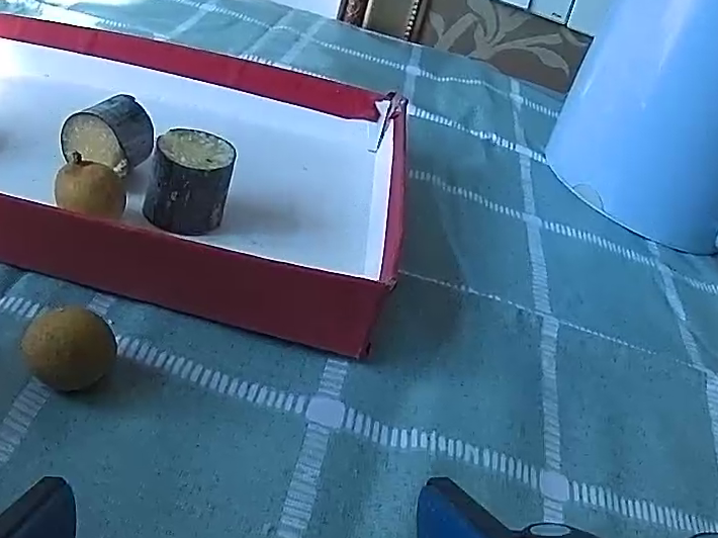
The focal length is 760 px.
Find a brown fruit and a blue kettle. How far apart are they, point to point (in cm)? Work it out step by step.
Brown fruit: at (83, 186), depth ≈ 29.4 cm
Blue kettle: at (672, 118), depth ≈ 40.6 cm
Gap across the image ≈ 33.6 cm
Depth gap = 40.6 - 29.4 = 11.2 cm
Distance = sqrt(gap across the image^2 + depth gap^2) = sqrt(33.6^2 + 11.2^2) = 35.4 cm
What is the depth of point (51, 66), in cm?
41.9
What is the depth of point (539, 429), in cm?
27.2
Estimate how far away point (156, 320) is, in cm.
27.8
